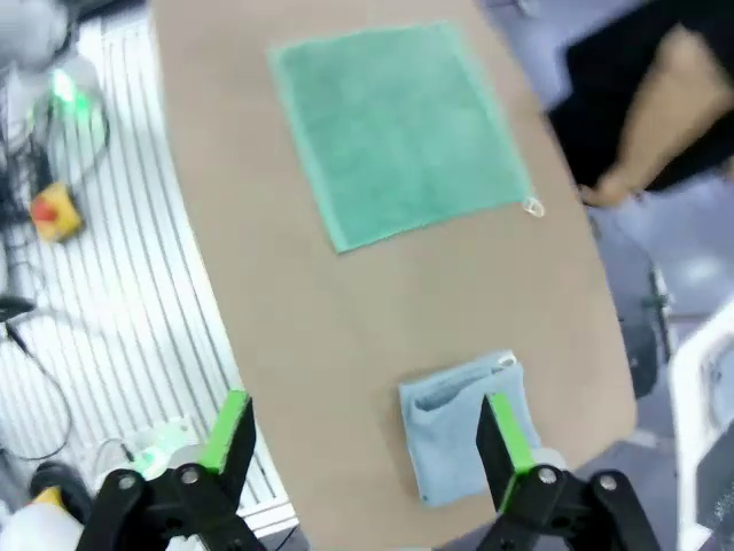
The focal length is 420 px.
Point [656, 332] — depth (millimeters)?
roughly 1715 millimeters
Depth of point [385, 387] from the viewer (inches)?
roughly 21.1 inches
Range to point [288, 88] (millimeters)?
roughly 557 millimeters
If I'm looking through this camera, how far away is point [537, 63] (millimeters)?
roughly 1753 millimeters
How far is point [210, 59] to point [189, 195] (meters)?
roughly 0.228 meters
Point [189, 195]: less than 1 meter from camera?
yes
